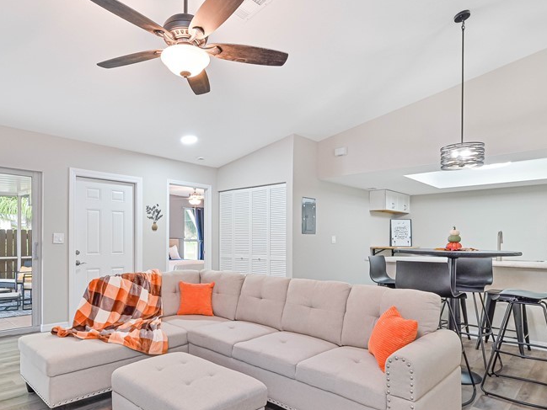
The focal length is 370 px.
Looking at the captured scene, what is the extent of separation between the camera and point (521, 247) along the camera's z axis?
664 centimetres

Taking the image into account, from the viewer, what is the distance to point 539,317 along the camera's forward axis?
4.43m

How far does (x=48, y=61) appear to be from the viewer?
308cm

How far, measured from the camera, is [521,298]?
3208 mm

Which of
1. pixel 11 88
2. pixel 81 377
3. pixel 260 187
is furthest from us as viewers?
pixel 260 187

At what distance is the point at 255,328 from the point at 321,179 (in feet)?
10.9

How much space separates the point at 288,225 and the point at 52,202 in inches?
121

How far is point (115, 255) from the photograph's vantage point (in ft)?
16.3

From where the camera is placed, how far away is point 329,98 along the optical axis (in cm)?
459

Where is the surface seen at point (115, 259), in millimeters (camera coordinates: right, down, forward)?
(-2248, 782, 4989)

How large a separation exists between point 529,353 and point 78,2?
5199mm

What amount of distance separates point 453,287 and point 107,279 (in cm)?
289

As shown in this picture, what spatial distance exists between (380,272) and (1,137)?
4.49m

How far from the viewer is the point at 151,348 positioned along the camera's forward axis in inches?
102

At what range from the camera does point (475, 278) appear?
3504 millimetres

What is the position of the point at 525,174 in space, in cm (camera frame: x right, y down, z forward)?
(356, -38, 598)

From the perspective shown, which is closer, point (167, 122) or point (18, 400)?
point (18, 400)

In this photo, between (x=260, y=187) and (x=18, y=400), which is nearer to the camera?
(x=18, y=400)

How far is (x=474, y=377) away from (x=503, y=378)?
0.99 ft

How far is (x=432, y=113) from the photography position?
4862mm

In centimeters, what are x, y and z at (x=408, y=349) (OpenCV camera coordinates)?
(69, 77, 200)

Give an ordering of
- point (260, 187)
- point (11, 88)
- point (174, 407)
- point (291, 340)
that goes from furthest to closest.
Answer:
point (260, 187)
point (11, 88)
point (291, 340)
point (174, 407)

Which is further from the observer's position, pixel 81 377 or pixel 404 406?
pixel 81 377
